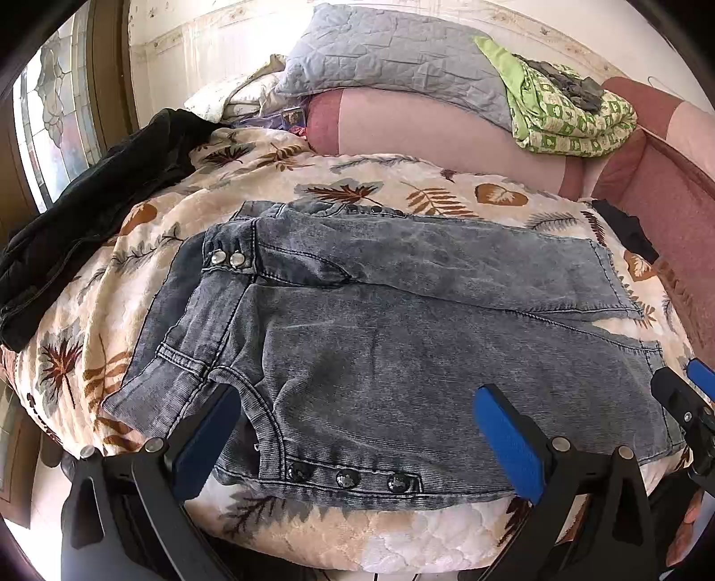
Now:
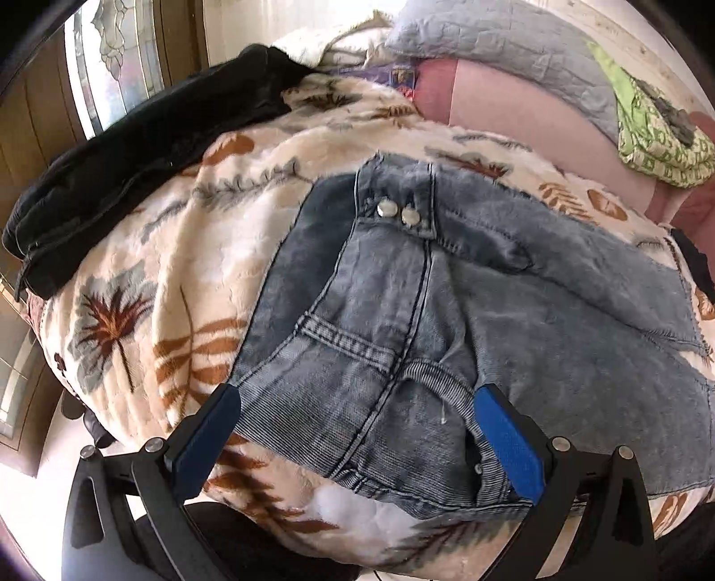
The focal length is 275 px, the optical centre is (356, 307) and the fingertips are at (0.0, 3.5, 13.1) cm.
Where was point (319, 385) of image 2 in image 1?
[160, 387]
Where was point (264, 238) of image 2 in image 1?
[147, 293]
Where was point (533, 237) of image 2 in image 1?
[338, 251]
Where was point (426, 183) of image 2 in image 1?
[249, 228]
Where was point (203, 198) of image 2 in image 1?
[117, 265]
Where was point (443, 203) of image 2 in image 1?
[262, 242]
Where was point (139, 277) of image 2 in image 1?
[76, 330]
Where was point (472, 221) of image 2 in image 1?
[286, 250]
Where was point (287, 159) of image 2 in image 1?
[171, 225]
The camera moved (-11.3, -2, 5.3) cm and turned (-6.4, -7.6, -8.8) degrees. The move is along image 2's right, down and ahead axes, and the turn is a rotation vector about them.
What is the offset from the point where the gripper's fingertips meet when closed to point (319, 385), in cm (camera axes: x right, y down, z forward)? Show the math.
In image 1: (160, 387)
Lens distortion: too large to triangulate
Estimated depth ≈ 13.4 cm
Right of the camera = (x - centre x) * depth / focal length = (319 - 356) * 13.4 / 275 = -1.8 cm
Down from the camera = (y - centre y) * depth / focal length = (385 - 307) * 13.4 / 275 = 3.8 cm
Offset = (right, down, depth) - fingertips = (-1.8, 3.8, 13.4) - (0.0, 3.5, 13.1) = (-1.8, 0.3, 0.3) cm
Between the fingers? yes
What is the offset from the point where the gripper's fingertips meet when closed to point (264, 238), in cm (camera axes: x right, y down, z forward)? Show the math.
In image 1: (147, 293)
Lens distortion: too large to triangulate
Estimated depth ≈ 20.1 cm
Right of the camera ≈ -7.1 cm
Down from the camera ≈ -5.3 cm
Offset = (right, down, depth) - fingertips = (-7.1, -5.3, 20.1) - (0.0, 3.5, 13.1) = (-7.1, -8.8, 7.0) cm
Between the fingers? no
